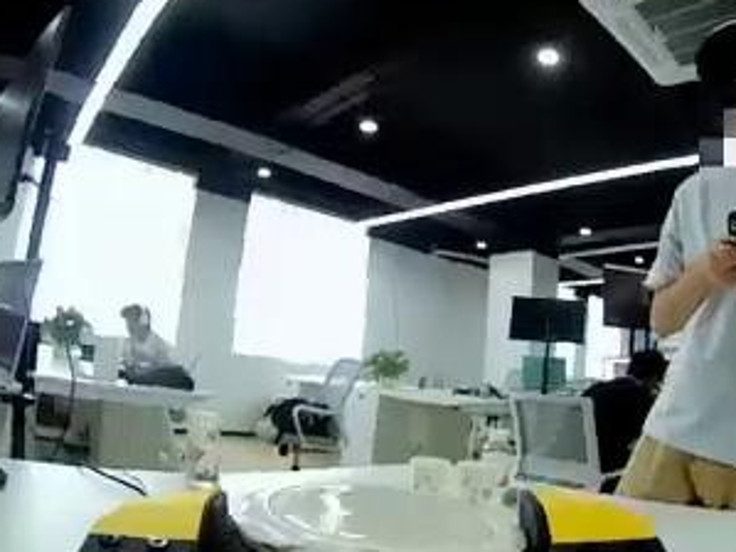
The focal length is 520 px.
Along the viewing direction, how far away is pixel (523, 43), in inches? Approx. 111.1 inches.
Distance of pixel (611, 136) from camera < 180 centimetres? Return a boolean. False
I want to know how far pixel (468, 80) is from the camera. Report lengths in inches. Approx. 129.2 inches.
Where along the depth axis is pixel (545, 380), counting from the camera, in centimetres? Approx. 363.0 centimetres.
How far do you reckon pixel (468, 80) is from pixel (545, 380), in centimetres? Approx. 221.5 centimetres.
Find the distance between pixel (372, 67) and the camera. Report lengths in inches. Approx. 129.3 inches.
